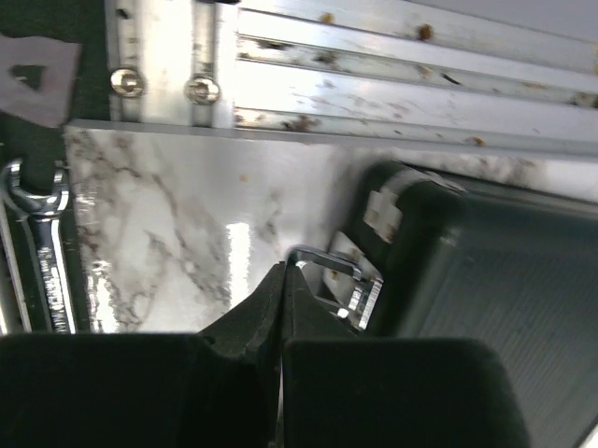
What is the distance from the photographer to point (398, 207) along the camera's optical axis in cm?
13.7

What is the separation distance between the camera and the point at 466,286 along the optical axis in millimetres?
136

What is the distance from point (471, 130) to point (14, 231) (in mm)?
231

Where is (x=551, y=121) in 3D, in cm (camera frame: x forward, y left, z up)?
(21.8, -15.1, 6.4)

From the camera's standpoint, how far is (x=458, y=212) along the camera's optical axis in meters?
0.123

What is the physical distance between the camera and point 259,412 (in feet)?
0.200

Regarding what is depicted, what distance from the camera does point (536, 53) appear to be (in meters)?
0.198

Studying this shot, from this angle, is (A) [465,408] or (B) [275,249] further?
(B) [275,249]

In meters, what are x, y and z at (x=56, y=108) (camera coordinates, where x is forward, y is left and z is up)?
(0.136, 0.092, 0.045)

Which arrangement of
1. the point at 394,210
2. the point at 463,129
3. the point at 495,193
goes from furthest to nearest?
the point at 463,129 > the point at 495,193 > the point at 394,210

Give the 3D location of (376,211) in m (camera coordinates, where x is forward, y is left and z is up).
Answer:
(0.149, -0.030, 0.007)

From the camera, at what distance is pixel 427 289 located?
0.132 metres

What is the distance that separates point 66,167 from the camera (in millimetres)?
143

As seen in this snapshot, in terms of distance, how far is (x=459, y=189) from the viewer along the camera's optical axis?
0.453 ft

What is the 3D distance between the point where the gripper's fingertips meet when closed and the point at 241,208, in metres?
0.037

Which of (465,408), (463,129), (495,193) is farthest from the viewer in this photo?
(463,129)

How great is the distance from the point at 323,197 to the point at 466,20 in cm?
11.4

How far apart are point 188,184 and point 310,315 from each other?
0.086m

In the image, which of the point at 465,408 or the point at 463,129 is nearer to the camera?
the point at 465,408

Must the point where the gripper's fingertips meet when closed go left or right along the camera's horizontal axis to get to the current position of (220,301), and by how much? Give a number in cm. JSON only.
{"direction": "left", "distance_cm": 3.4}

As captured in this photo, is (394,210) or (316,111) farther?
(316,111)

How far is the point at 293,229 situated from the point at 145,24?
0.103 m

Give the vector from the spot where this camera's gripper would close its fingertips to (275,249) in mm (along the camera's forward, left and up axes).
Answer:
(29, 6, 8)

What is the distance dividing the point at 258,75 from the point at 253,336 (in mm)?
121

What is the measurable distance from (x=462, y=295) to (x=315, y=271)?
0.069 meters

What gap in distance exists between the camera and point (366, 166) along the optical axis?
6.78 inches

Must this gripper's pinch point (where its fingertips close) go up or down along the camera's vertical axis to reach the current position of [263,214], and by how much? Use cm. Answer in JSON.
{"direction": "up", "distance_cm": 2.5}
